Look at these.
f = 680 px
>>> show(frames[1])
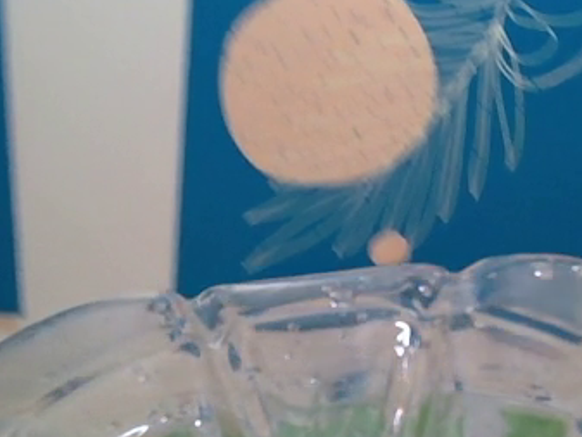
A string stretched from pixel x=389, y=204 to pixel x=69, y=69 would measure 10.7 inches.
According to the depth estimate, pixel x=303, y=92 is 21.5 inches from the camera.
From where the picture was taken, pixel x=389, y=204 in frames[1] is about 23.4 inches away.
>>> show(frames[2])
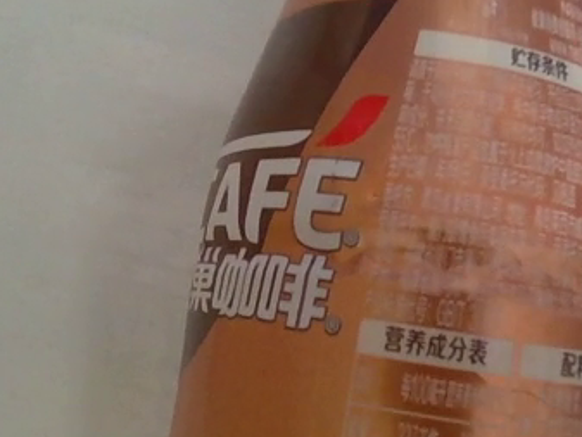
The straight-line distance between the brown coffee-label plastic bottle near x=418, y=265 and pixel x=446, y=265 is 0.1 inches.
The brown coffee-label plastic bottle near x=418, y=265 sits 2.5 inches from the camera.
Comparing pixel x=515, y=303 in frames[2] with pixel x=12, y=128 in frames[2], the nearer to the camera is pixel x=515, y=303 in frames[2].
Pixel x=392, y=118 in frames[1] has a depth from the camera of 22.1 inches.
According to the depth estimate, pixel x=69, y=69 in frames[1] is 20.7 inches from the camera.
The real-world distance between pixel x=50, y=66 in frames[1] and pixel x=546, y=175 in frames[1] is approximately 16.3 inches.
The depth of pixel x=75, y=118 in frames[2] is 4.9 inches.
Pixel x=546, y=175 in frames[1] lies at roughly 23.5 inches from the camera.
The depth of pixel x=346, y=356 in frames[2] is 2.5 inches.
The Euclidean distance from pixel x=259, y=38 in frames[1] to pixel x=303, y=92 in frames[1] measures 2.0 inches.
